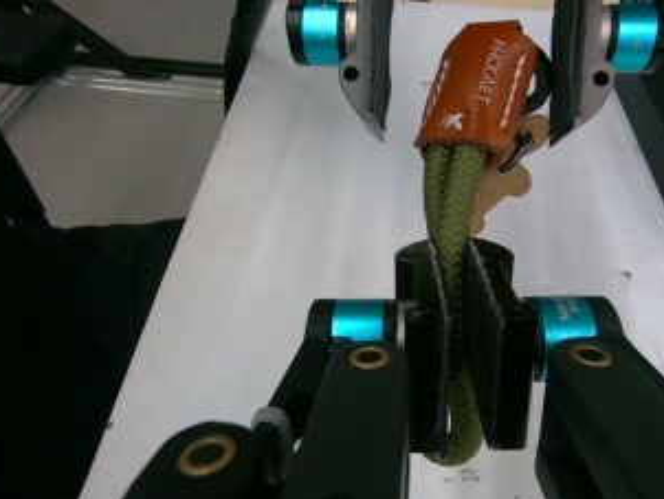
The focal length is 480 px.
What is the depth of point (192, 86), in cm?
129.0
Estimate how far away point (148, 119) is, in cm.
121.0
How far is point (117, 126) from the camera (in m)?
1.191
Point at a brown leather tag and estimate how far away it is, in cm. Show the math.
Pixel: (476, 102)
Edges: (436, 75), (523, 99)
Size in the image = sqrt((523 - 436)**2 + (99 - 75)**2) = 90 px
True size ~ 1.7 cm
Depth = focal length * true size / size in the image = 480 * 1.7 / 90 = 9.1 cm
